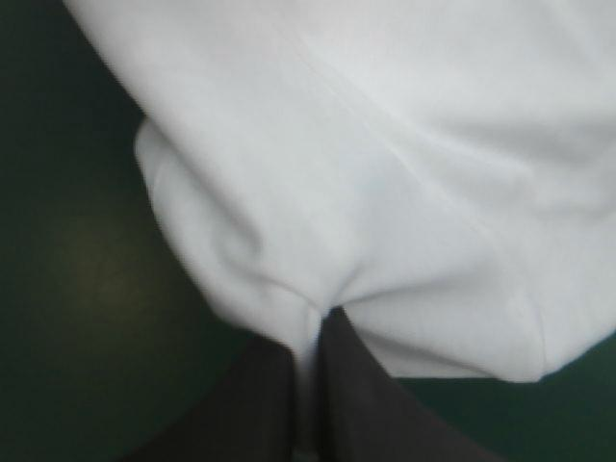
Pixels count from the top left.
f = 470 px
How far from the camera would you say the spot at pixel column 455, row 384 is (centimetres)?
About 21.7 cm
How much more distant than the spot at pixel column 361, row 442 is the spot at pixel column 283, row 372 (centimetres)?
About 2.1 cm
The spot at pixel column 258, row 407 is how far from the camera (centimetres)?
About 7.1 cm
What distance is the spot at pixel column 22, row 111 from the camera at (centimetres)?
About 17.5 cm
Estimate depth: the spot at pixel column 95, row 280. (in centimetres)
About 19.5 cm
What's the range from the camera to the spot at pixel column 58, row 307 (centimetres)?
About 19.5 cm
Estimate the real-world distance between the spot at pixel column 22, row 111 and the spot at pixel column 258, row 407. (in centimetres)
About 15.5 cm
